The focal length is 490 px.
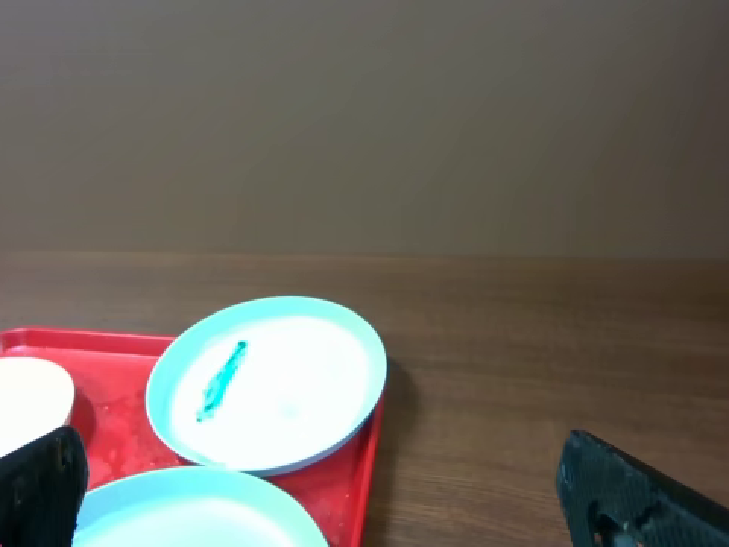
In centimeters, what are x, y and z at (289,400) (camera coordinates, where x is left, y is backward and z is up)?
(5.8, -37.3, -9.7)

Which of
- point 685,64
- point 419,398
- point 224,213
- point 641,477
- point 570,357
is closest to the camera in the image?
point 641,477

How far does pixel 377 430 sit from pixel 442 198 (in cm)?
33.6

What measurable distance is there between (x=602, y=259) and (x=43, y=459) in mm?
622

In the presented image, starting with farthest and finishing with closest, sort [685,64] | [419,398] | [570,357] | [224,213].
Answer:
[224,213] → [685,64] → [570,357] → [419,398]

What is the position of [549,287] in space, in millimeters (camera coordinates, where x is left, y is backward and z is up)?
(-195, -541, -15)

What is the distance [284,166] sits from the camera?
602 mm

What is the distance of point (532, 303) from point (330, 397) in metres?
0.251

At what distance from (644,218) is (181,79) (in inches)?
21.92

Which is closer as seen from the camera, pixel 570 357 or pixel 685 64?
pixel 570 357

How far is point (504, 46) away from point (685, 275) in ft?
1.018

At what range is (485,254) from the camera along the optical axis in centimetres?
61.9

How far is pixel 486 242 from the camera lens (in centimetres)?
61.2

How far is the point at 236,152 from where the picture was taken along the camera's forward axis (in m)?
0.601

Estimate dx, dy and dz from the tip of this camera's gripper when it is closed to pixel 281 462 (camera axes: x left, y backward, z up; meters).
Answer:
(0.043, -0.207, -0.082)

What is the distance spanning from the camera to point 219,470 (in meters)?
0.292

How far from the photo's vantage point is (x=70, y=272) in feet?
2.074

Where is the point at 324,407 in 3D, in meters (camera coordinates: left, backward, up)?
(0.030, -0.362, -0.099)

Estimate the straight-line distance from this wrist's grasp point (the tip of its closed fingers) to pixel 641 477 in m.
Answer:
0.053

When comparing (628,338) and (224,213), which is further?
(224,213)

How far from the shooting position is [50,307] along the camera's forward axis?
0.545m

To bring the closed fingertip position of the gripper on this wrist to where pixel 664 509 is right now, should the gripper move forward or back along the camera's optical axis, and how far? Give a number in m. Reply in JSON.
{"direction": "back", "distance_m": 0.024}

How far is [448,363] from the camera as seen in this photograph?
42.6 centimetres

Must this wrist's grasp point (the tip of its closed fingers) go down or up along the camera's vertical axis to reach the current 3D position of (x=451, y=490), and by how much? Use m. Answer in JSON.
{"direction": "down", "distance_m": 0.099}

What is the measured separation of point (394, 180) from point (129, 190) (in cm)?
35.7

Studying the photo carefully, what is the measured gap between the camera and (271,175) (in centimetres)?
60.8
